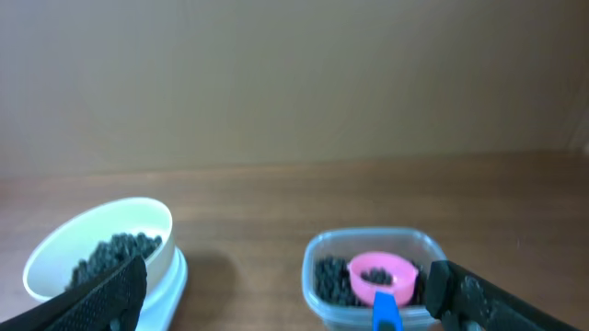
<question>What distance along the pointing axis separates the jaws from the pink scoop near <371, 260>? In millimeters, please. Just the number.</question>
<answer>219</answer>
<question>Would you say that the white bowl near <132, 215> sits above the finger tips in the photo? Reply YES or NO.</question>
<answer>YES.</answer>
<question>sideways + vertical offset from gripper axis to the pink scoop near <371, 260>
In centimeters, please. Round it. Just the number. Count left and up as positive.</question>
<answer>(-10, -19)</answer>
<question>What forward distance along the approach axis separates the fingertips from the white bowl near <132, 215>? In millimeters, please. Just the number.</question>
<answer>298</answer>
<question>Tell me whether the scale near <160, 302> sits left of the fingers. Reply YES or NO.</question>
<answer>YES.</answer>
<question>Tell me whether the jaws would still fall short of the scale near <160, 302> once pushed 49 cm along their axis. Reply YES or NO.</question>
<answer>NO.</answer>
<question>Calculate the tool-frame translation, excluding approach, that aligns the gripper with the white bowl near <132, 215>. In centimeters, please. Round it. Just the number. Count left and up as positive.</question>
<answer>(24, -18)</answer>
